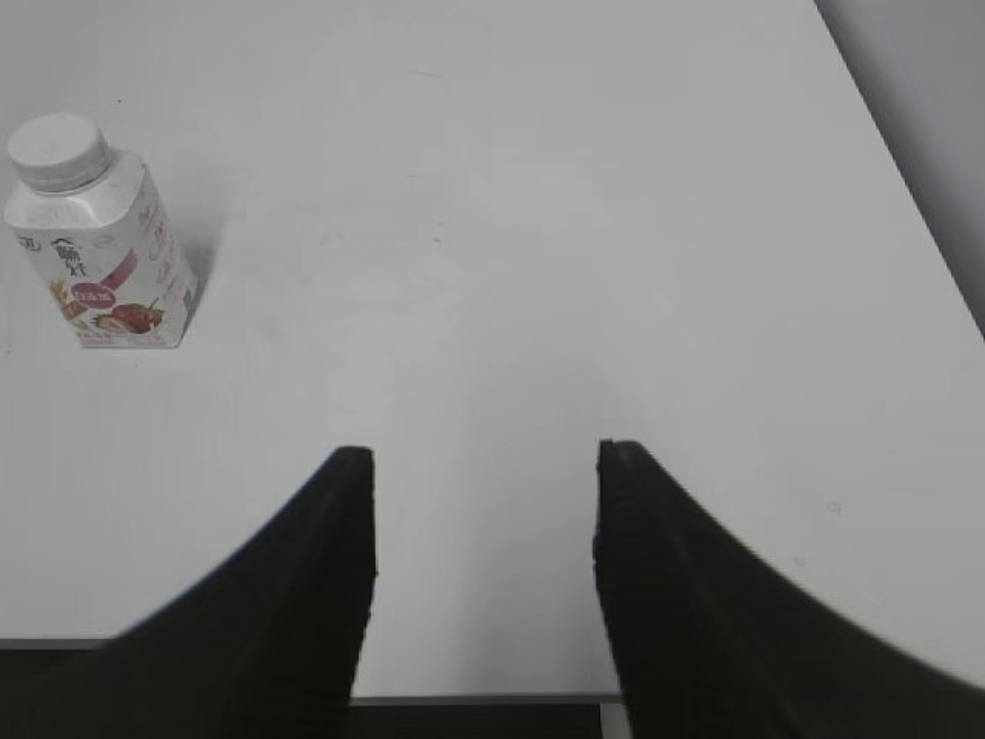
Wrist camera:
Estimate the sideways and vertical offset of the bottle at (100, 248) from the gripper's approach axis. left: 17.6 cm; down: 3.4 cm
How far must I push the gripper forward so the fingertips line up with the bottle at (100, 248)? 24.6 cm
